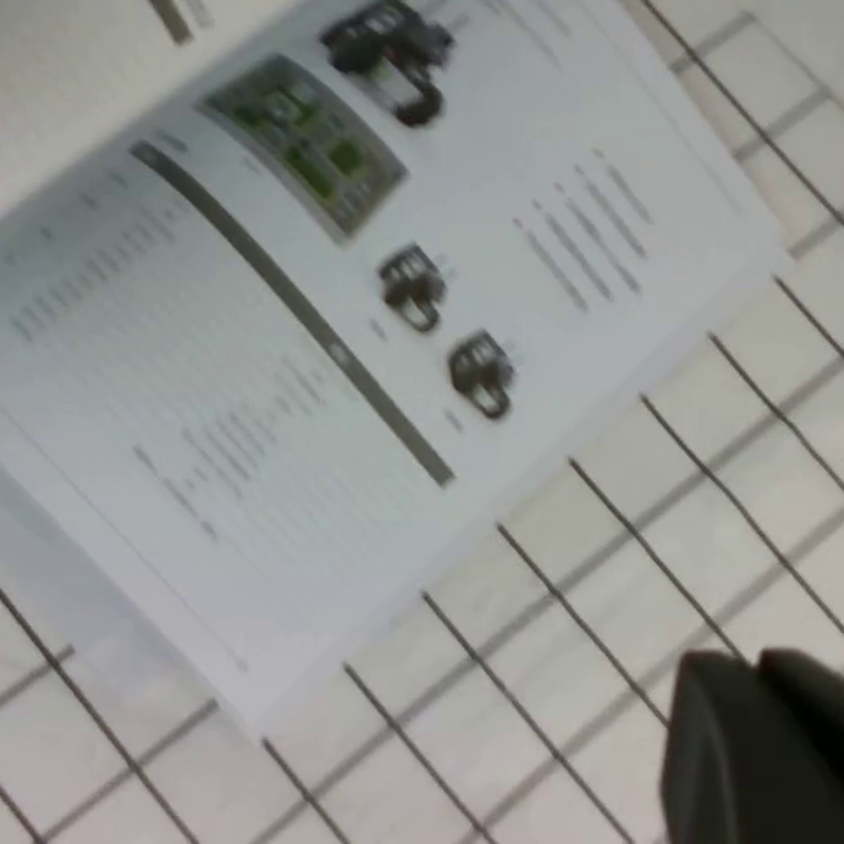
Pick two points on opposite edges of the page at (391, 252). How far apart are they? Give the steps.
True size ≈ 29.7 cm
Edges: (67, 530), (641, 38)
Size in the image = √((641 - 67)² + (530 - 38)²) = 756 px
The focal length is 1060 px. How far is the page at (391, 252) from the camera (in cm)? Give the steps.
Depth = focal length · true size / size in the image = 1060 · 29.7 / 756 = 41.6 cm
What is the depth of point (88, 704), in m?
0.380
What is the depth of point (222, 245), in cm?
38.7
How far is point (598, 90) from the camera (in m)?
0.427
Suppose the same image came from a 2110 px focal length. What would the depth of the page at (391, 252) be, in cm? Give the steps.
Depth = focal length · true size / size in the image = 2110 · 29.7 / 756 = 82.9 cm
